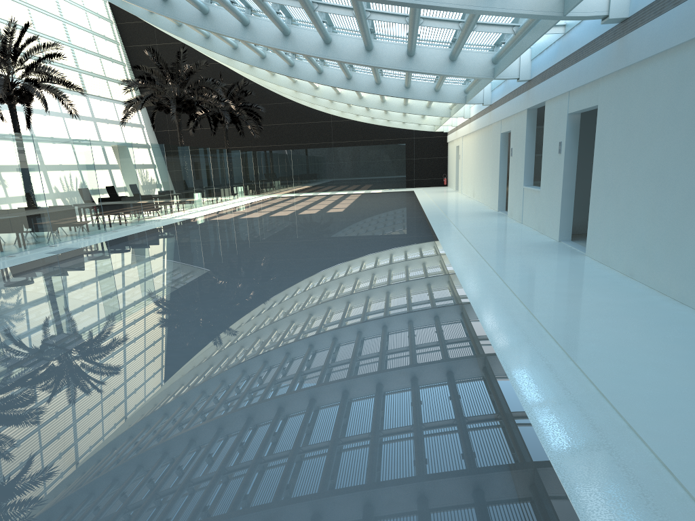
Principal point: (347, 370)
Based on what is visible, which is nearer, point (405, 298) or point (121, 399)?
point (121, 399)

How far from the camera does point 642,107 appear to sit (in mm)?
7328

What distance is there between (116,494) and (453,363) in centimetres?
287

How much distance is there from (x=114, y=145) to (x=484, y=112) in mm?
12518

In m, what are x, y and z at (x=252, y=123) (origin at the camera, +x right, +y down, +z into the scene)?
(-6.01, -15.67, 37.55)

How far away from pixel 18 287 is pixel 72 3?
2984 cm

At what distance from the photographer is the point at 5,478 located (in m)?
3.42

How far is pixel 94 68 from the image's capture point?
105 feet

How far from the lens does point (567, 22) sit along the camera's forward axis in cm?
1035

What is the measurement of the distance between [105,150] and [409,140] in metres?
23.6

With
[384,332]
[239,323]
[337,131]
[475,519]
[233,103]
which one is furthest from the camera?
[337,131]

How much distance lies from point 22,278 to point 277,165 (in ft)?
94.7

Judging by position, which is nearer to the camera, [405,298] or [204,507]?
[204,507]

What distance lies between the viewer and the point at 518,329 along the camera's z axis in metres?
5.81

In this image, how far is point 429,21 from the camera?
10.6 metres

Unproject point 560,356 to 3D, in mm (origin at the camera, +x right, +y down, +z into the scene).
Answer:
(1782, -118, 4941)

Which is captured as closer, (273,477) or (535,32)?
(273,477)

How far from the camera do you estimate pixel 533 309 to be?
6.41 metres

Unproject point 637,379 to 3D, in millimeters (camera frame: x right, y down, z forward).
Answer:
(2114, 66, 4310)

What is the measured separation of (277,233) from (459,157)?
17.6m

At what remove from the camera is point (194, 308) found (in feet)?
24.5

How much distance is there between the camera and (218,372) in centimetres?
505

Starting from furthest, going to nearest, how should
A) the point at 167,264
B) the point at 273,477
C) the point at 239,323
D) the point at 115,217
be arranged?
the point at 115,217, the point at 167,264, the point at 239,323, the point at 273,477
